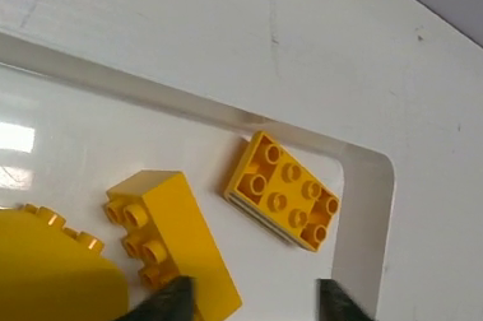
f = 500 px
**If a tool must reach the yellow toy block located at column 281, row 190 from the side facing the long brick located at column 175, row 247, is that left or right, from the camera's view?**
Left

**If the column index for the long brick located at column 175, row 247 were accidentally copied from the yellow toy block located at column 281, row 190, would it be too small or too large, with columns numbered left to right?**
Too large

